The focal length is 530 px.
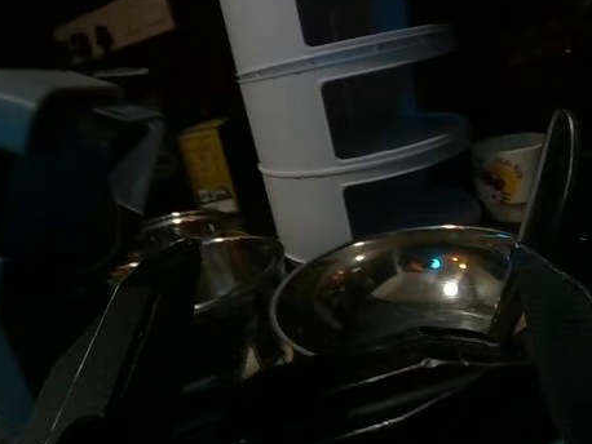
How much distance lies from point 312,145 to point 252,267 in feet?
0.42

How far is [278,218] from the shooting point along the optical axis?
22.25 inches

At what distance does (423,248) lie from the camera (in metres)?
0.36

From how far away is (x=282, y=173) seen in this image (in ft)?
1.69

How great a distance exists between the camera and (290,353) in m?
0.29

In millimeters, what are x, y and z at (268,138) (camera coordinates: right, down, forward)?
(-28, -85, 523)

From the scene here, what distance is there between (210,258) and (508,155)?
31.1cm

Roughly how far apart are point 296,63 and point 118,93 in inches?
13.99

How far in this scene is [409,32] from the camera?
0.46m

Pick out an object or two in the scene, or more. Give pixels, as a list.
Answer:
- fork handle [553, 172]

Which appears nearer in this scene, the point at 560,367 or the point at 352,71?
the point at 560,367

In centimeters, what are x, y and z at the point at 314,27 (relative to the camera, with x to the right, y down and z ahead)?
(1.7, -18.0, 46.8)

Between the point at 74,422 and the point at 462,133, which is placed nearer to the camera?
the point at 74,422

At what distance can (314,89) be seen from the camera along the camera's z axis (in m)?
0.47

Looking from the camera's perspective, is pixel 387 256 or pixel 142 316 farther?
pixel 387 256

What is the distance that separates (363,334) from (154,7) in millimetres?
731

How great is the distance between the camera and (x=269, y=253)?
0.45 metres

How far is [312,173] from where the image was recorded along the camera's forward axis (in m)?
0.49
